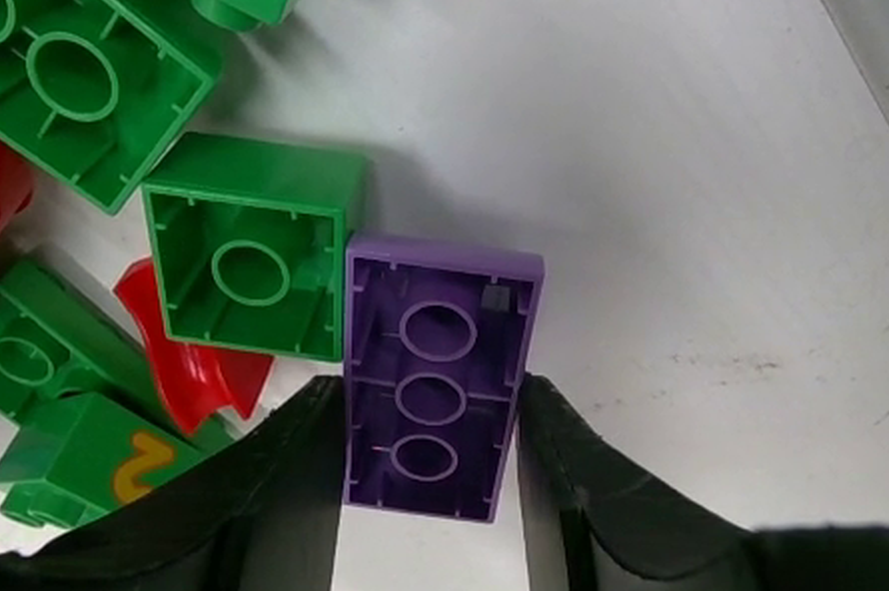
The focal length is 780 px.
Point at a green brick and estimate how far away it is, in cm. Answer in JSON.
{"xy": [250, 218], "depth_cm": 12.6}
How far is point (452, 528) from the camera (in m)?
0.198
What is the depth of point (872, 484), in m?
0.176
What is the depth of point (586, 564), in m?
0.068
